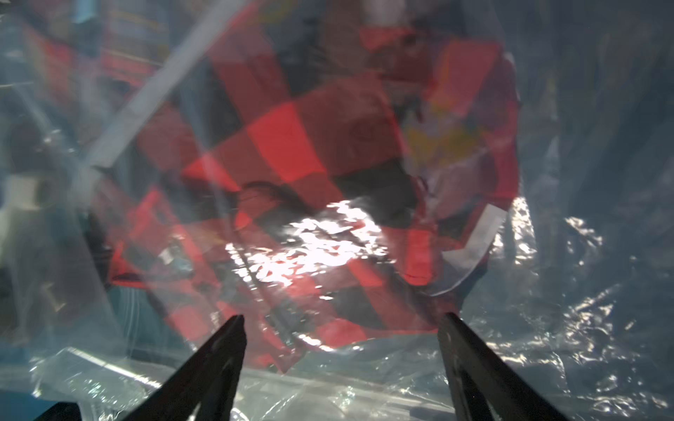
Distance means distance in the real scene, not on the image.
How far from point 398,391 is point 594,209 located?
0.204 meters

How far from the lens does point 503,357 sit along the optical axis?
18.4 cm

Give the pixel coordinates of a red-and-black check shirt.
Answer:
[284, 146]

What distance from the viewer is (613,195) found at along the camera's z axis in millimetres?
132

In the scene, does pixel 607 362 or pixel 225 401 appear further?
pixel 607 362

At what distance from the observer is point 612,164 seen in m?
0.128

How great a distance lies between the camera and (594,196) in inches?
5.30

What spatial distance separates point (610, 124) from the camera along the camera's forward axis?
12.3 centimetres

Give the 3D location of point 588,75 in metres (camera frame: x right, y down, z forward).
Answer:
(0.130, -0.063, 0.120)

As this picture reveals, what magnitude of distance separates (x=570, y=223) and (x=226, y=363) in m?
0.195

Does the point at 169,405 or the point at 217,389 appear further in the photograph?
the point at 217,389

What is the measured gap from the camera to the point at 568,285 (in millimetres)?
154

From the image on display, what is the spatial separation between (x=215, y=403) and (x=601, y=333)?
23.1cm

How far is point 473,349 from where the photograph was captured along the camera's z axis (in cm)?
7.5

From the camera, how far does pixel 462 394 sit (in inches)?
3.23

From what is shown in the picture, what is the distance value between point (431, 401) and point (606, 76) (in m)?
0.251

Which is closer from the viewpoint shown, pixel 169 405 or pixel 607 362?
pixel 169 405

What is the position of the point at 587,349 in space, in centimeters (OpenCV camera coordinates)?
(17.4, 9.1, 16.2)
